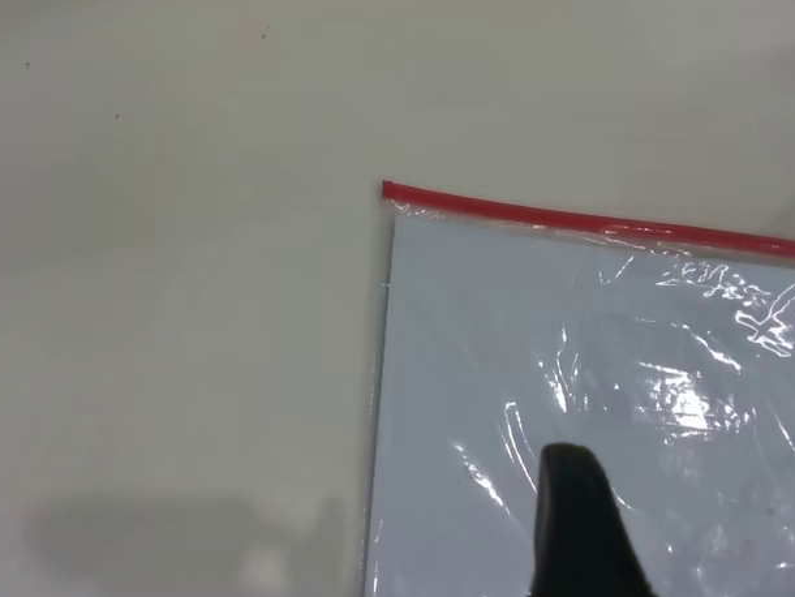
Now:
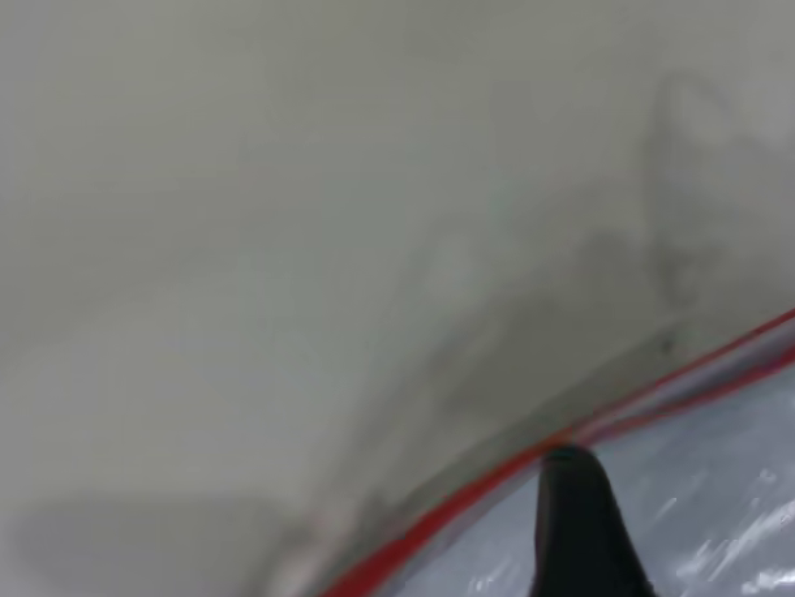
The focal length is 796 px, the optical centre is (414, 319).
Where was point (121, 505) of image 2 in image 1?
[312, 396]
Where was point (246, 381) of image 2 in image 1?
[418, 334]
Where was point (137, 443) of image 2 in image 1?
[332, 356]
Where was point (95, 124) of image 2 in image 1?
[354, 123]
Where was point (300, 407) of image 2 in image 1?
[452, 364]
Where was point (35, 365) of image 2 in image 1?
[277, 282]
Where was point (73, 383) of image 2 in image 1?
[299, 302]
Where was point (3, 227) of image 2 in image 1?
[276, 180]
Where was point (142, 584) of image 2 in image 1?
[314, 456]
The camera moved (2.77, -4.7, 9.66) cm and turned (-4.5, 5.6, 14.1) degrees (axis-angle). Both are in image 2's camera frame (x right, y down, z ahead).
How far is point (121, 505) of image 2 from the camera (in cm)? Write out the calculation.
In image 1: (312, 396)
Lens distortion: small
With the camera's turn undone = (312, 396) rotated by (4.5, -5.6, -14.1) degrees = (248, 367)
Parallax in y = 367 - 505 = -138 px
Pixels from centre = 367 - 319 = 48 px
Depth = (focal length * move down - pixels from centre * move ahead) / parallax = (796 * (-4.7) - 48 * 9.66) / (-138) = (-3741.2 - 463.68) / (-138) = -4204.88 / (-138) = 30.5 cm
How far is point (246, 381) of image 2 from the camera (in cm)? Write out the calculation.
In image 1: (418, 334)
Lens distortion: small
With the camera's turn undone = (418, 334) rotated by (4.5, -5.6, -14.1) degrees = (337, 280)
Parallax in y = 280 - 381 = -101 px
Pixels from centre = 280 - 319 = -39 px
Depth = (focal length * move down - pixels from centre * move ahead) / parallax = (796 * (-4.7) - (-39) * 9.66) / (-101) = (-3741.2 - (-376.74)) / (-101) = -3364.46 / (-101) = 33.3 cm
